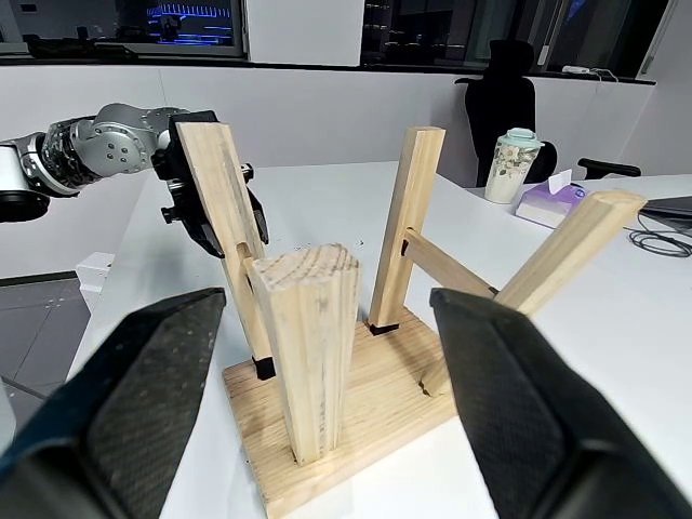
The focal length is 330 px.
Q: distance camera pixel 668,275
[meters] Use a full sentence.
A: From the lens, pixel 668,275 is about 0.525 m away.
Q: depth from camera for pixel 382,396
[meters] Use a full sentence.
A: In camera coordinates, pixel 382,396 has a depth of 0.286 m.
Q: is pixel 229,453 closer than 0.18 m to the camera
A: No.
